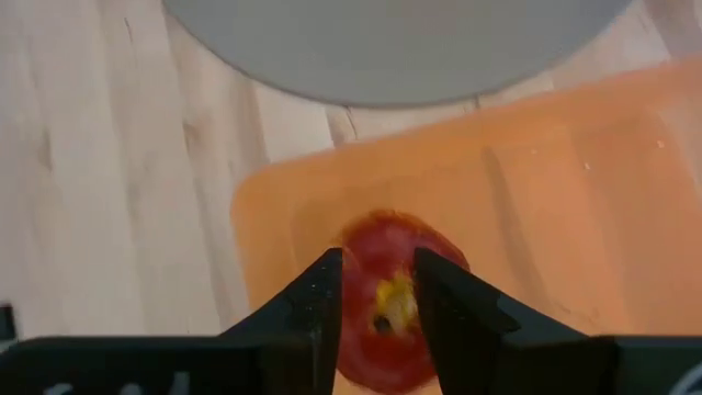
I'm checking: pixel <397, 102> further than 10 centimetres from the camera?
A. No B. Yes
B
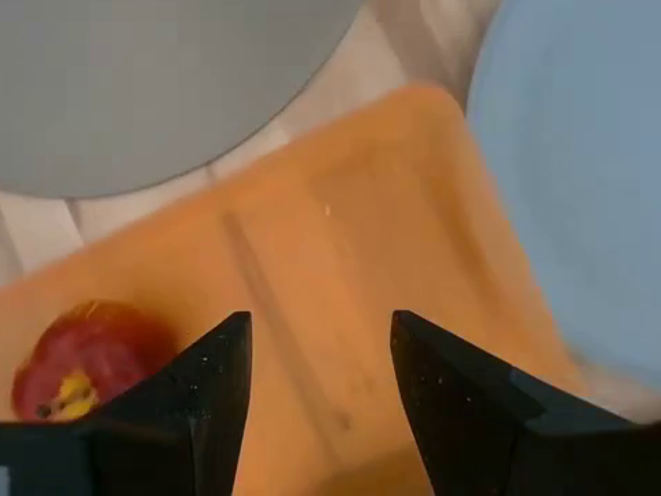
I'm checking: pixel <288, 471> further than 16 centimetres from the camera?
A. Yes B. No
A
